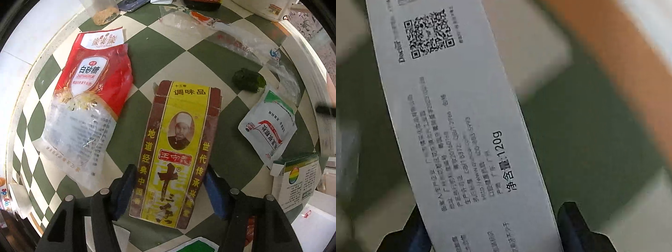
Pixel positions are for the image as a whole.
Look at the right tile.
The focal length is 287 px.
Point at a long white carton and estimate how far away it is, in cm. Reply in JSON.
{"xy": [451, 107], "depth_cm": 9.3}
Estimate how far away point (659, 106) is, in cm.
13.6
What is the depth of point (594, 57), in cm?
13.6
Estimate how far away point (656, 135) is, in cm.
13.6
